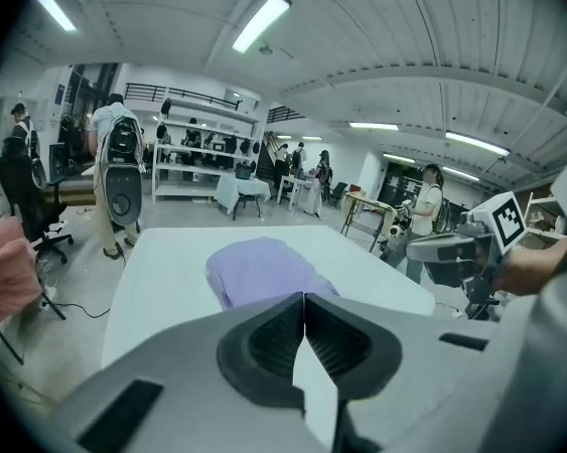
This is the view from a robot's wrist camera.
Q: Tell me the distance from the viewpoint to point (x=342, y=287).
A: ~37.0cm.
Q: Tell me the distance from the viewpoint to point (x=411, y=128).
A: ~246.2cm.
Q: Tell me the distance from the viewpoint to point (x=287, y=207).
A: ~384.5cm.
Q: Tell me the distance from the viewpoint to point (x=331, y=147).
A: ~523.1cm.
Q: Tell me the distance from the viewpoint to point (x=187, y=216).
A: ~223.3cm.
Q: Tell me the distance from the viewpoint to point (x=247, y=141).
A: ~280.2cm.
